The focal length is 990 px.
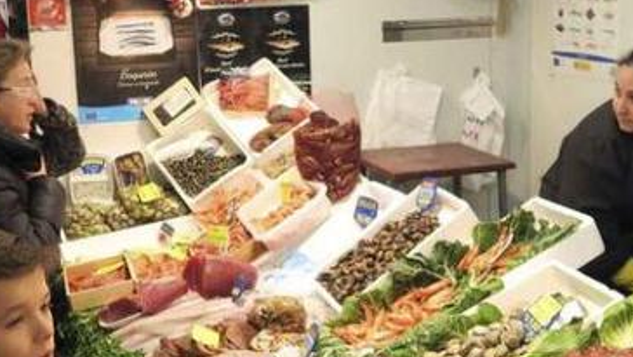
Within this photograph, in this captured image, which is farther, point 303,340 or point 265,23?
point 265,23

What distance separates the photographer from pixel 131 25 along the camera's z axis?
5.92m

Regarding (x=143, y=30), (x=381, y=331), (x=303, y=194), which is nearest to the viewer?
(x=381, y=331)

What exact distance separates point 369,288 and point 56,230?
1174mm

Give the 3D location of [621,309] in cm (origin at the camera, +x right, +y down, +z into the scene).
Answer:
(85, 36, 272)

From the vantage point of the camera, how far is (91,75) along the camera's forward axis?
19.3ft

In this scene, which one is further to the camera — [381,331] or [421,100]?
[421,100]

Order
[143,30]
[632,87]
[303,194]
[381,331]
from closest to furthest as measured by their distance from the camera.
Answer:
[381,331] → [632,87] → [303,194] → [143,30]

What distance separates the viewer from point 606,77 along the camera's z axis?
5835 millimetres

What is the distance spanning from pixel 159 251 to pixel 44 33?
2017 millimetres

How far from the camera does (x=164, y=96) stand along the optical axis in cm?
586

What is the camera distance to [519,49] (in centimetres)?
664

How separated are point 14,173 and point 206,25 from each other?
277cm

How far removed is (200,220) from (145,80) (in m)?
1.57

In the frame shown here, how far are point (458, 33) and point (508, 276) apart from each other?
3.78 meters

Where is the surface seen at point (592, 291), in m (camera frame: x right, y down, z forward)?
(0.82, 0.34, 2.92)

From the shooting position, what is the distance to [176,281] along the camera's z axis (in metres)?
3.77

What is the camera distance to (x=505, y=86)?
6.80 m

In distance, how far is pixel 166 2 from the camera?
5.96 metres

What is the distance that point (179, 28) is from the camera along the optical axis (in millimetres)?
6019

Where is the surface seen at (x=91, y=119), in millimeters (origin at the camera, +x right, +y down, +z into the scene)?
(-1342, -352, 5894)

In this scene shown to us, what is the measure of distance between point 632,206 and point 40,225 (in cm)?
223

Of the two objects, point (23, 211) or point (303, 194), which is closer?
point (23, 211)
